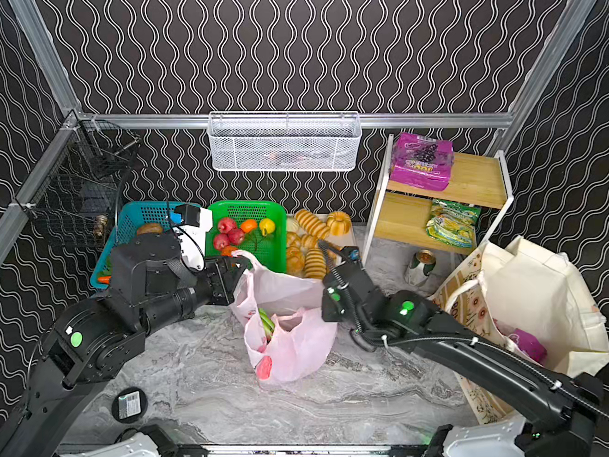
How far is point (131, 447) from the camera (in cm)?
60.2
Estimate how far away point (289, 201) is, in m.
1.202
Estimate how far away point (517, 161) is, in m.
0.949
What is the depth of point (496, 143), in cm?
100.2
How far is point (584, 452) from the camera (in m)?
0.392
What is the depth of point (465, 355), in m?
0.459
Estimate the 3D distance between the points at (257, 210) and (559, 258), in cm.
82.5
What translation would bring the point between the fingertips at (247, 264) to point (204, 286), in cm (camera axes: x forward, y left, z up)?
-9.8, 5.2, -2.9
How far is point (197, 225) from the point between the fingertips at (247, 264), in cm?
11.9
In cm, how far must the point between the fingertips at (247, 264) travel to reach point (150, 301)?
20.1
